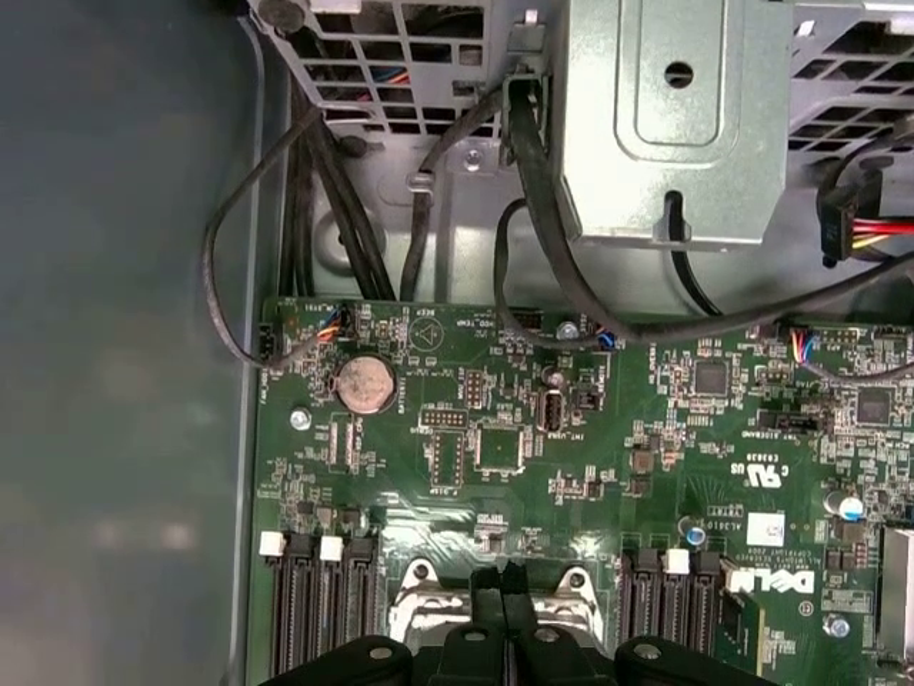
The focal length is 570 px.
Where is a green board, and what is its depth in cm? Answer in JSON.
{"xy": [674, 432], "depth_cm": 20.2}
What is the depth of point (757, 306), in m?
0.215
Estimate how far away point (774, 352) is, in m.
0.201
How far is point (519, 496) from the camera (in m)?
0.203
